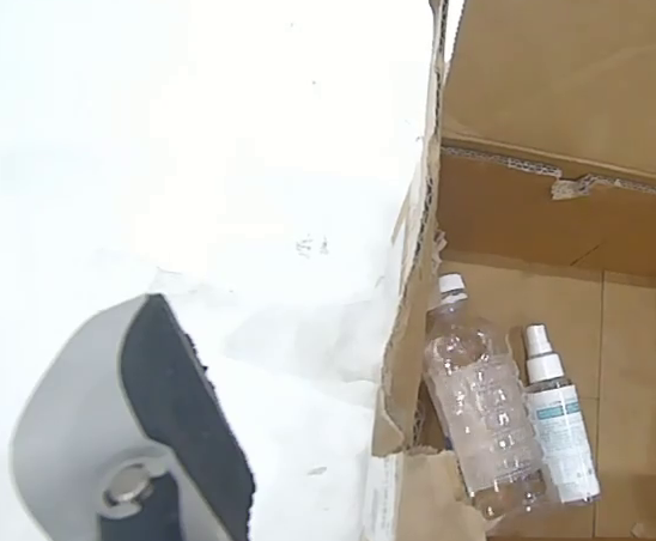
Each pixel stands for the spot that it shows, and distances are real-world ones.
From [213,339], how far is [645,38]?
33.7 centimetres

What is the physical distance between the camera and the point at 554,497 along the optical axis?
37.9cm

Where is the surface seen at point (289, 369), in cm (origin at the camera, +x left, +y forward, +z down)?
(2.8, 43.4, 7.3)

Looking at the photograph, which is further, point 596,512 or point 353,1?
point 353,1

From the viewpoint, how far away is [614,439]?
1.378 ft

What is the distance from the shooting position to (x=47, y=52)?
0.491 meters

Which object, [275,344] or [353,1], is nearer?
[275,344]

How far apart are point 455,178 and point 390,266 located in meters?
0.128

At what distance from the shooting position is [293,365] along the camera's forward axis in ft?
1.428

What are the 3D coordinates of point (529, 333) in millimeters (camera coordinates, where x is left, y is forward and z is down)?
(-154, 424, 48)

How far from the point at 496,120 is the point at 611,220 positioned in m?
0.128

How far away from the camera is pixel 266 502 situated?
0.410m

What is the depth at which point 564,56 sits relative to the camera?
0.271 m

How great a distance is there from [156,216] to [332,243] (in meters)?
0.128

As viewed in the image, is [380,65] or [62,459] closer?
[62,459]

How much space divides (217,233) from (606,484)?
36.0 centimetres

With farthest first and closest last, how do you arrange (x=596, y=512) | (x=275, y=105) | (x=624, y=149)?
(x=275, y=105) > (x=596, y=512) > (x=624, y=149)

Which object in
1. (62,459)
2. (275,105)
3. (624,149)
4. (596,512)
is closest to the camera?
(62,459)

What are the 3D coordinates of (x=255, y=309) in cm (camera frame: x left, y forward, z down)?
(5.2, 44.5, 2.9)

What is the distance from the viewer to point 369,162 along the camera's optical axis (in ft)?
1.569

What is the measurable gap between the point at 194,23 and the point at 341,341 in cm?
28.1

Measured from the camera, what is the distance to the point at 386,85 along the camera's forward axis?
497 mm

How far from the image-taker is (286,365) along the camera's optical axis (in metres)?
0.435
